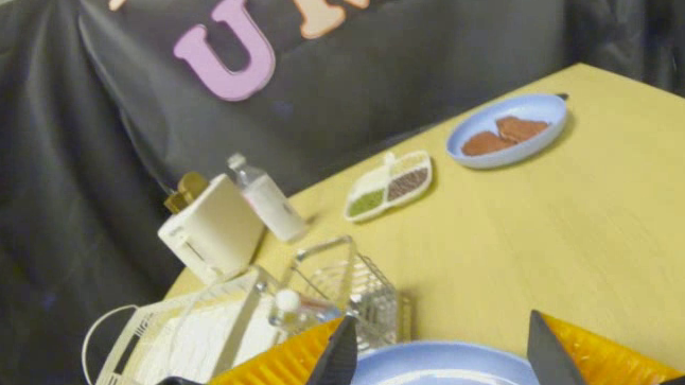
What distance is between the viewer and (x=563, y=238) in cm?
26.7

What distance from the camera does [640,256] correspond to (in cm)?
19.5

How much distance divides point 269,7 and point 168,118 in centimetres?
50.0

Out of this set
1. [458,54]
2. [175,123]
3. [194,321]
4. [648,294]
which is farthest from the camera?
[175,123]

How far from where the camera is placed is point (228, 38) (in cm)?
83.5

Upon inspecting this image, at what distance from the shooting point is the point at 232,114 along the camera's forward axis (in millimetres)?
943

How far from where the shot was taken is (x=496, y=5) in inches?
23.41

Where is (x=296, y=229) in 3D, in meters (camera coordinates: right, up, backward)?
(-0.082, -0.072, -0.599)

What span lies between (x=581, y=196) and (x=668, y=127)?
0.168 m

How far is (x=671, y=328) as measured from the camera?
134 mm

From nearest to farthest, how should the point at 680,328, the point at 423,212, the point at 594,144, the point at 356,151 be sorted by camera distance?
the point at 680,328, the point at 594,144, the point at 423,212, the point at 356,151

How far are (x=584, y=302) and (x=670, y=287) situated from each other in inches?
2.79

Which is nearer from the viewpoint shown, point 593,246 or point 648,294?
point 648,294

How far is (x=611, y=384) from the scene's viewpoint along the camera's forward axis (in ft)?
0.208

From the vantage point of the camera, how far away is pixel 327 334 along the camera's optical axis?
5.25 inches

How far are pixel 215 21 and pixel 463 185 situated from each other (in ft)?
2.771

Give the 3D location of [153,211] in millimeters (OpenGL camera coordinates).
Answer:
(-638, -70, -1020)

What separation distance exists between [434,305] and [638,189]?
243mm

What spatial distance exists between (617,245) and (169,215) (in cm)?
116.9

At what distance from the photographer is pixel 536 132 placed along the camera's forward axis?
41.3cm

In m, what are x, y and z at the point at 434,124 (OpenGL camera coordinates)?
(0.216, 0.189, -0.802)

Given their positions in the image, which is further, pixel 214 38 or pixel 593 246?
pixel 214 38
